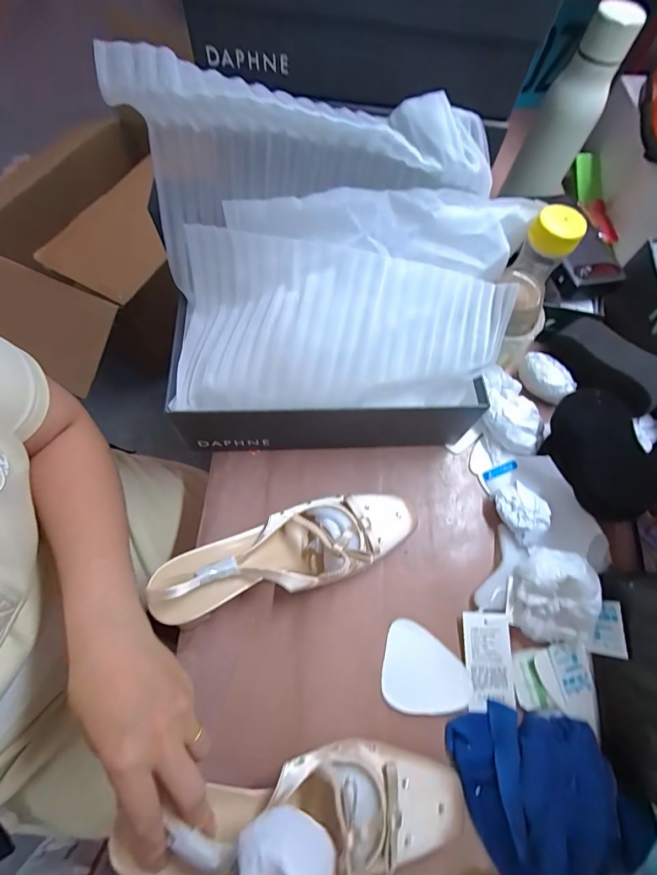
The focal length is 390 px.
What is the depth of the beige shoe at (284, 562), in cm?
35.5
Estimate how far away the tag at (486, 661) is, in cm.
35.8
